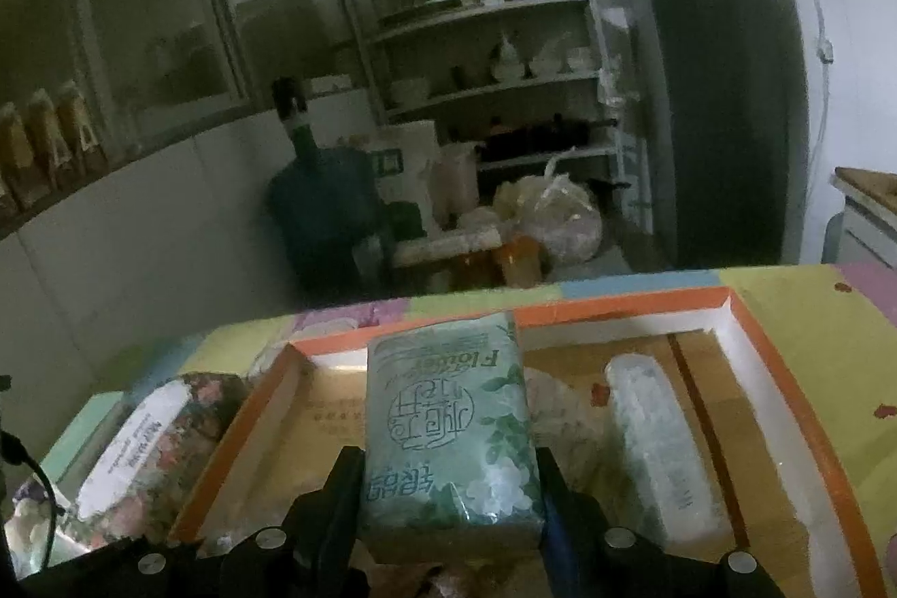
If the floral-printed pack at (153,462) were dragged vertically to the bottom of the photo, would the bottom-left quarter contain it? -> yes
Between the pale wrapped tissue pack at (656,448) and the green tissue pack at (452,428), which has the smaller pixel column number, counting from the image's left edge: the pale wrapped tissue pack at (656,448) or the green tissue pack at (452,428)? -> the green tissue pack
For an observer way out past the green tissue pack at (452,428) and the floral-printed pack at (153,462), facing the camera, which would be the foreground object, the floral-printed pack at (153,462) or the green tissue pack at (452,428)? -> the floral-printed pack
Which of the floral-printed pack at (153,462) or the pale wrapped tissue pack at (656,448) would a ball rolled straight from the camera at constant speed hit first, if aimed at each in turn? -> the pale wrapped tissue pack
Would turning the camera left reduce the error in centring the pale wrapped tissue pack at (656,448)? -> no
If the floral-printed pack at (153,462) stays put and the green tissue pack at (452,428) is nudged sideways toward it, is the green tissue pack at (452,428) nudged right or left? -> left
